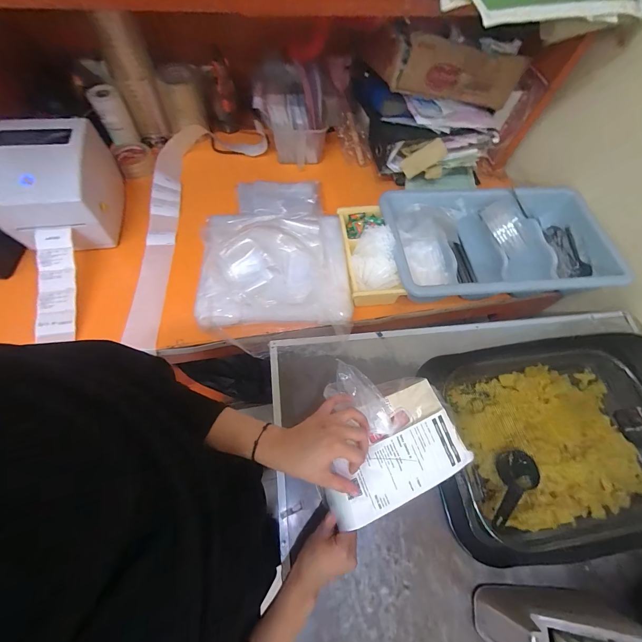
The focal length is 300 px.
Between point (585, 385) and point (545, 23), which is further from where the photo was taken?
point (585, 385)

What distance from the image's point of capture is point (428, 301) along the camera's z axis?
0.657m

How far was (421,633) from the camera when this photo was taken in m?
0.406

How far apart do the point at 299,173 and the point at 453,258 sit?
0.468 m

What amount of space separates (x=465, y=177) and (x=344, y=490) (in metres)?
0.856

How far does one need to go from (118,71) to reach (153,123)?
0.374 ft

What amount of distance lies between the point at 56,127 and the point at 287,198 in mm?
447

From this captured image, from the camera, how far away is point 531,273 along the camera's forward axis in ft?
2.201

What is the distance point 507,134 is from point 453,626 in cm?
106.1

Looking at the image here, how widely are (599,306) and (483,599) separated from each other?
69.8 cm

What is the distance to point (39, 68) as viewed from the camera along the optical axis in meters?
0.622

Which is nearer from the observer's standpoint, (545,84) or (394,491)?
(394,491)

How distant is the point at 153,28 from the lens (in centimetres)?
68.9

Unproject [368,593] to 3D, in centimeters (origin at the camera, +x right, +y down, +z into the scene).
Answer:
(6.7, 38.5, 42.1)

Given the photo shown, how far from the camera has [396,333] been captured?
60.3 cm

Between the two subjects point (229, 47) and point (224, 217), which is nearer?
point (224, 217)

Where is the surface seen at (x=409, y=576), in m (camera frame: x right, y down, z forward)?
(0.129, 0.371, 0.432)

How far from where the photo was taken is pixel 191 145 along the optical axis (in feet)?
2.528

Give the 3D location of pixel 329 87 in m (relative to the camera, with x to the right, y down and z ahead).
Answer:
(0.023, -0.626, 0.797)

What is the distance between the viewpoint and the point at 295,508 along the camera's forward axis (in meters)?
0.459

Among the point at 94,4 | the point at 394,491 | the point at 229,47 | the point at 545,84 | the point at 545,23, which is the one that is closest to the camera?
the point at 394,491

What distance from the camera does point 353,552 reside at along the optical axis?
0.372 m

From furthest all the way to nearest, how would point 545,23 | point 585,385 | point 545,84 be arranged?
point 545,84 > point 585,385 > point 545,23
